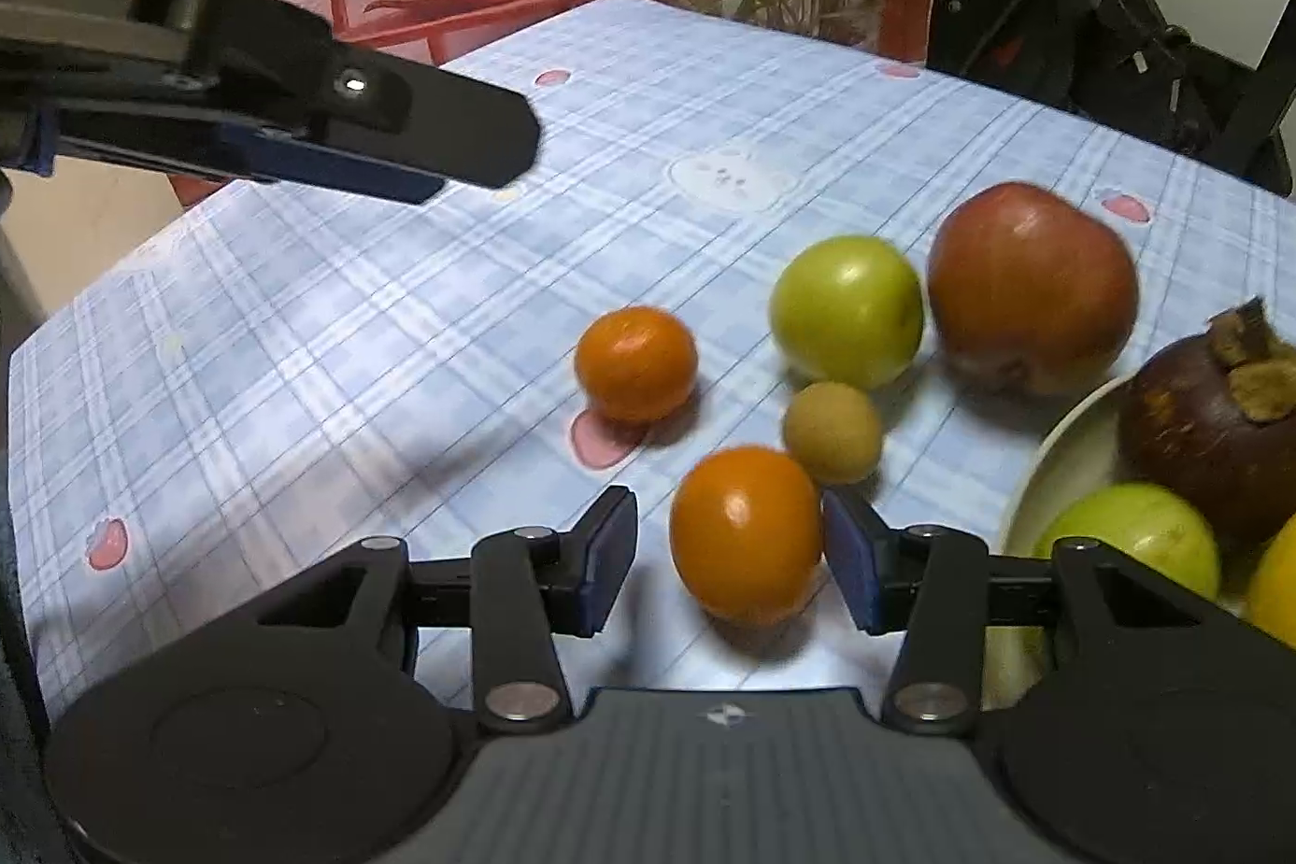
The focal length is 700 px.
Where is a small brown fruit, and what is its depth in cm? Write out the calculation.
Position in the image: (833, 433)
Edge pixels: (782, 433), (884, 433)
Span in pixels = 884 - 782 = 102 px
True span ≈ 2.7 cm
Distance from the camera = focal length × true span / span in pixels = 700 × 2.7 / 102 = 18.5 cm
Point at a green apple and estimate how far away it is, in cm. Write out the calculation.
Position in the image: (847, 312)
Edge pixels: (769, 303), (925, 320)
Span in pixels = √((925 - 769)² + (320 - 303)²) = 157 px
True span ≈ 4.6 cm
Distance from the camera = focal length × true span / span in pixels = 700 × 4.6 / 157 = 20.5 cm
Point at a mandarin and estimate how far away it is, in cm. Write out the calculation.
Position in the image: (637, 365)
Edge pixels: (601, 421), (672, 314)
Span in pixels = √((672 - 601)² + (421 - 314)²) = 128 px
True span ≈ 3.8 cm
Distance from the camera = focal length × true span / span in pixels = 700 × 3.8 / 128 = 20.8 cm
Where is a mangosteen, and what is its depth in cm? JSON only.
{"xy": [1217, 433], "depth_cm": 13.1}
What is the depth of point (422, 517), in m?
0.190
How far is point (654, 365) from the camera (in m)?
0.195
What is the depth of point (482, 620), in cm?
7.0
